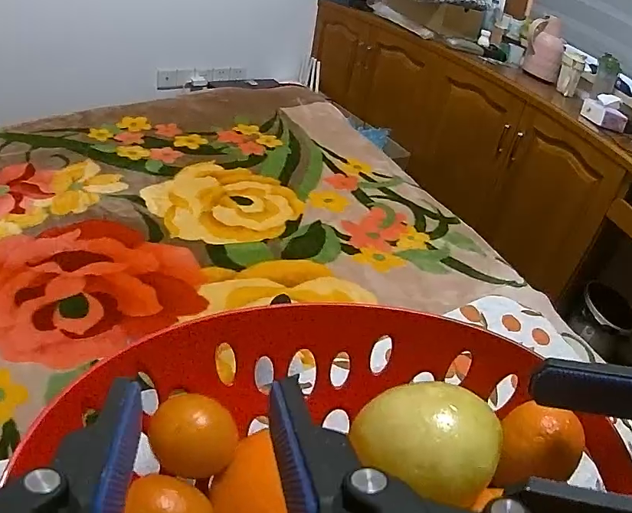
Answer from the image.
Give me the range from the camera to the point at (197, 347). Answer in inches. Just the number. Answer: 7.6
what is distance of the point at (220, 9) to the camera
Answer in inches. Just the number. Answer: 70.2
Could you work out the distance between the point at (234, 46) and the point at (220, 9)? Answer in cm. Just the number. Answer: 19.3
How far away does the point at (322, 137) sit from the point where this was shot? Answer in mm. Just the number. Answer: 1223
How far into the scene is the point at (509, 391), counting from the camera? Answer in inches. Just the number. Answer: 8.8
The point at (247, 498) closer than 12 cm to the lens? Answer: No
